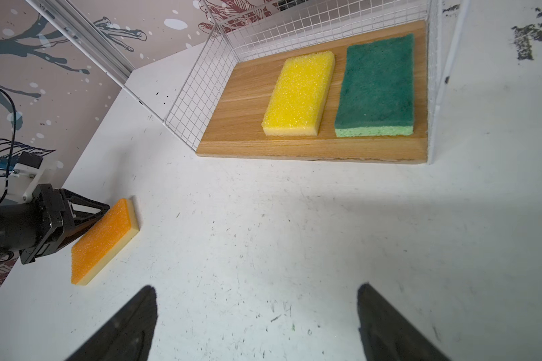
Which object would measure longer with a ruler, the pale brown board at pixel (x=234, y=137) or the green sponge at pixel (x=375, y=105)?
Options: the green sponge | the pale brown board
the pale brown board
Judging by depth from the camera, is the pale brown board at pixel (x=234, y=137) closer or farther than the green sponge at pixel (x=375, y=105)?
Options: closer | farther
farther
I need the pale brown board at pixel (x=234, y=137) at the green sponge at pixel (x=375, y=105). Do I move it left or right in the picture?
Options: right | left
right
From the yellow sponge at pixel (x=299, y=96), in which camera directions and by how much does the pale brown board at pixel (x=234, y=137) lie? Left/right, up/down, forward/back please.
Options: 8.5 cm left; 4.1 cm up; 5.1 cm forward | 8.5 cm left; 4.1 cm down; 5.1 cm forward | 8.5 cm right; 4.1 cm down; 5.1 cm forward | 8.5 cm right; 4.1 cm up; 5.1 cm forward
8.5 cm left; 4.1 cm down; 5.1 cm forward
